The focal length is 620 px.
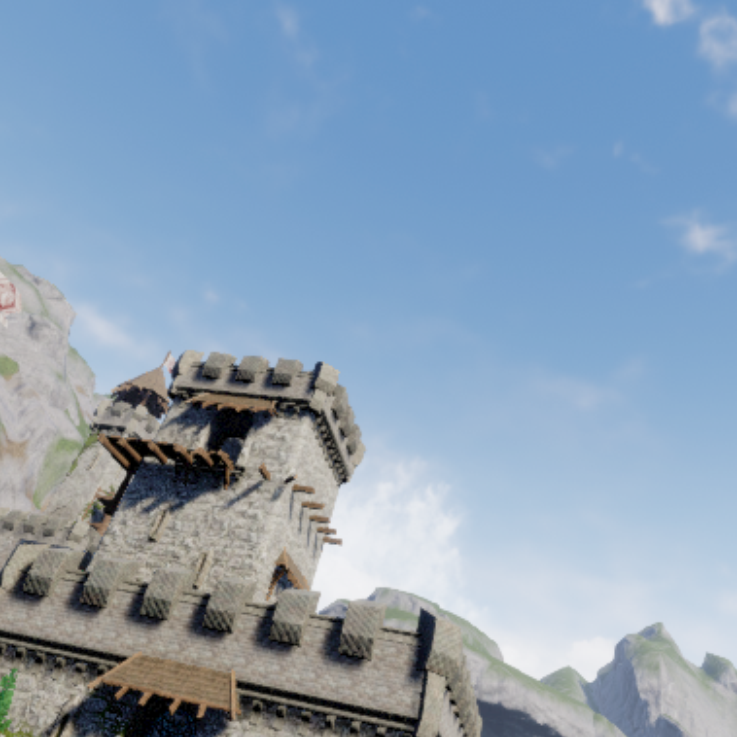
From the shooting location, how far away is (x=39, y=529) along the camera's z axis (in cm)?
7172

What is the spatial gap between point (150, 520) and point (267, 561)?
748 centimetres

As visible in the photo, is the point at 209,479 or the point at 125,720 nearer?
the point at 125,720

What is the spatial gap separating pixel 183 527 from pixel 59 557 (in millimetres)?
7749

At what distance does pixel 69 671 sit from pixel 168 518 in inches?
403

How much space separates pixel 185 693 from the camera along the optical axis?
27.0 m

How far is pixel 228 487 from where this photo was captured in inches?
1548

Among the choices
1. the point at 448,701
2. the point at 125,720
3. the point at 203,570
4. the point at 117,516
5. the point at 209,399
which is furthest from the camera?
the point at 209,399

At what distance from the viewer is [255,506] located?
38269 mm

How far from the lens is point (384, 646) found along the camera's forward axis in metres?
27.1

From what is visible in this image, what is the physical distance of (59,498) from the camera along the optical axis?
256ft

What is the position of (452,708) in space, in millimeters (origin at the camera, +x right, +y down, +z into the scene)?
(4053, 15463, 31487)

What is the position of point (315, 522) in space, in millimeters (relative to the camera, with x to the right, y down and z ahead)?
(-3333, 9962, 44400)

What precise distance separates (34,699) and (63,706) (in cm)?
148

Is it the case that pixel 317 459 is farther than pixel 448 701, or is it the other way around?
pixel 317 459

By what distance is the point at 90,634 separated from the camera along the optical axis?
2975cm

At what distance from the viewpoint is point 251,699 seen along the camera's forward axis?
90.0 ft

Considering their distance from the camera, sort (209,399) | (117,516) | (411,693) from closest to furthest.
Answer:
(411,693), (117,516), (209,399)

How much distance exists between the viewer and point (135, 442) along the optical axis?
132ft

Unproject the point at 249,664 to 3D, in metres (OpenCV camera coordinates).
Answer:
(-4.63, 11.63, 27.79)

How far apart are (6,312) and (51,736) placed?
31.1m

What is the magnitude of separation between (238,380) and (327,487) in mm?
9969

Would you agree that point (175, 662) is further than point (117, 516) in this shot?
No
